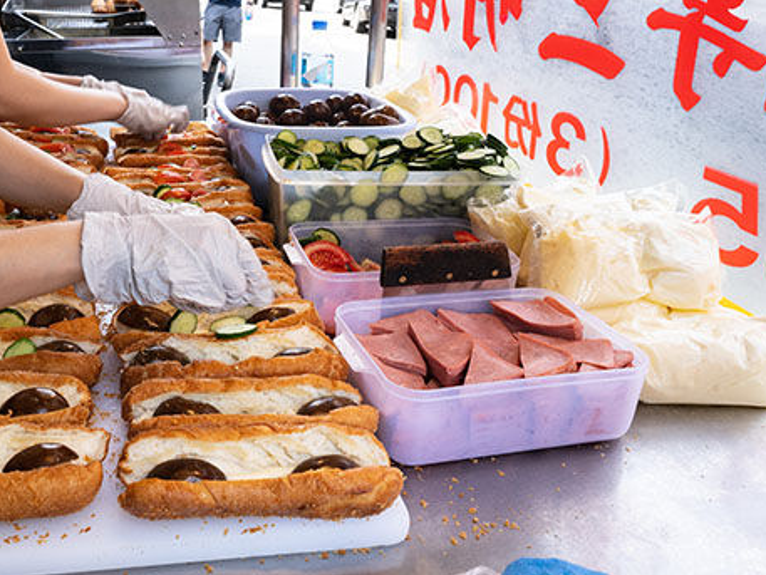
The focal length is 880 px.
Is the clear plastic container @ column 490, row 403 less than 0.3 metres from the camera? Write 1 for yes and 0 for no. 0
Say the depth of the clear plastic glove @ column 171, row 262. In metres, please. 0.54 metres.
